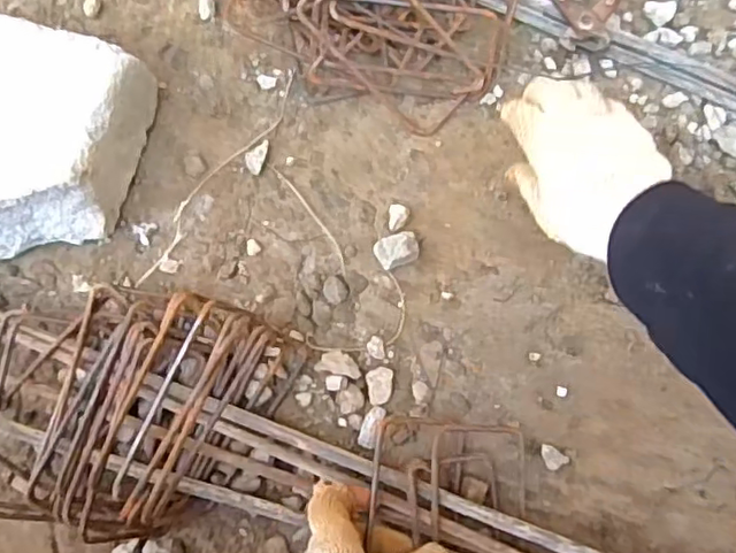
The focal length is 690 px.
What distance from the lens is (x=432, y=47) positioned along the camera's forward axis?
0.546 metres

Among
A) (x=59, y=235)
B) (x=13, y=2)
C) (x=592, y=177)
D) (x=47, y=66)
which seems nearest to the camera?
(x=592, y=177)

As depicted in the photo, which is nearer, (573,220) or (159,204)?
(573,220)

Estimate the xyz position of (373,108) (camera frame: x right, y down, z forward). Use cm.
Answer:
(0.5, -13.9, 56.2)

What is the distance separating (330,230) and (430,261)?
83mm

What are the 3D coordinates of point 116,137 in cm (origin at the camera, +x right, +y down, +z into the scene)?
(-18.9, -10.6, 52.2)

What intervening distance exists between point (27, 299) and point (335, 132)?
0.286 m

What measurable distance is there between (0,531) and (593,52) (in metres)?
0.597

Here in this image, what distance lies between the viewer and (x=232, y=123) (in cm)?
56.9

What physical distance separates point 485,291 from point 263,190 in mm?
195

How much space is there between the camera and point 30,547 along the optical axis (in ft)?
1.805

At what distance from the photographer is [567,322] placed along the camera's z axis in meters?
0.526

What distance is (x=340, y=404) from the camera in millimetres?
526

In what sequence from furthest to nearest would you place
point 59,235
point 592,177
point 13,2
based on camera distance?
point 13,2
point 59,235
point 592,177

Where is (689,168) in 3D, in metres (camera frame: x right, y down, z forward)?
(0.257, -0.086, 0.532)

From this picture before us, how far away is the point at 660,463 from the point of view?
51.3cm

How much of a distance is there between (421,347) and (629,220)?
0.201 m

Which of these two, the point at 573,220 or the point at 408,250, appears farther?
the point at 408,250

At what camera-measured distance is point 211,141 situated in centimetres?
56.7

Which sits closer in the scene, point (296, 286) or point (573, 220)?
point (573, 220)

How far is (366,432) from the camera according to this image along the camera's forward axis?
0.518 m

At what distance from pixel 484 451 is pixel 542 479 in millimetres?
47

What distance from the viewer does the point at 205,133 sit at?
0.568 m
